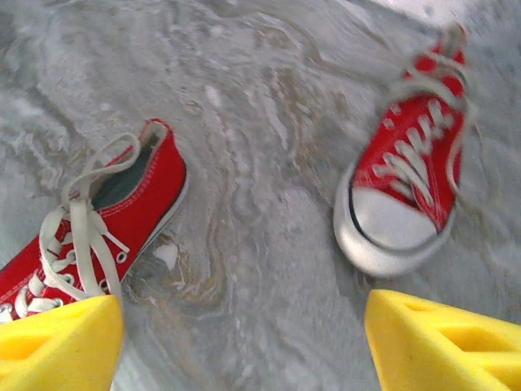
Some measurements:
Prompt: Which direction along each gripper axis, and how far, to get the fingertips on the marble at (267, 69) (centimetres)? Answer in JSON. Positive means right and up and forward.
Response: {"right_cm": 3.2, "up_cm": 1.8, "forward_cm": 34.2}

Prompt: I need the approach-axis distance from the fingertips to the shoe at (91, 240). Report lengths in centimetres. Answer in JSON.
Response: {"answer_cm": 10.7}

Prompt: Do we move right or left to line up with the shoe at (91, 240)? Answer in JSON.
Response: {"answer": "left"}

